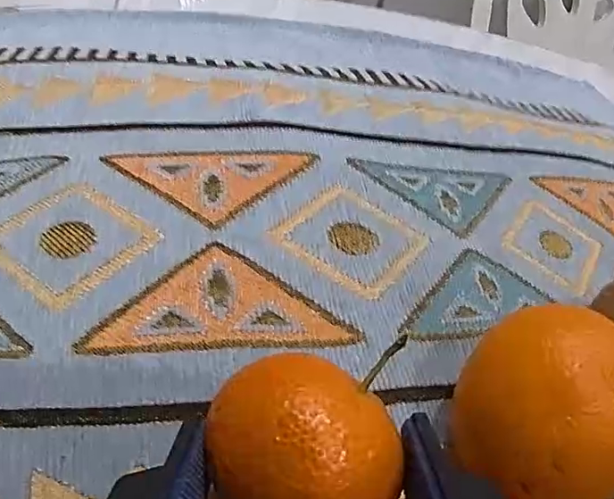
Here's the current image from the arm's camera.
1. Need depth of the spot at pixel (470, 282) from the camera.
7.9 inches
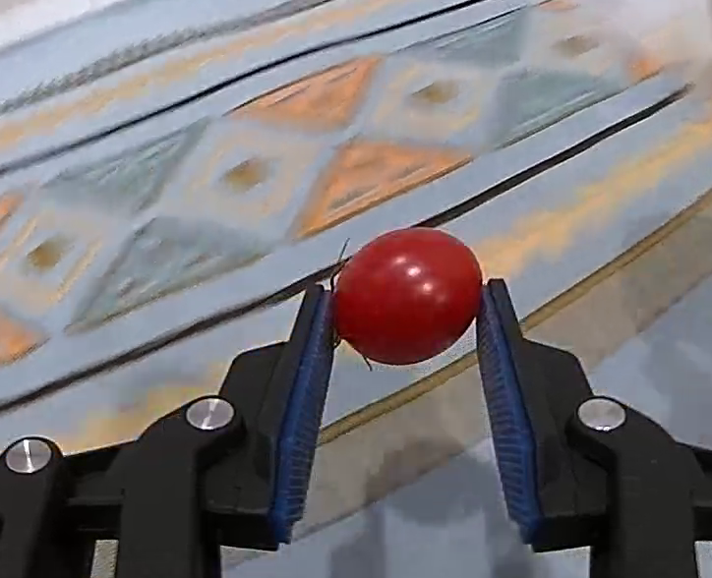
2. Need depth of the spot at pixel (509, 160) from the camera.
10.4 inches
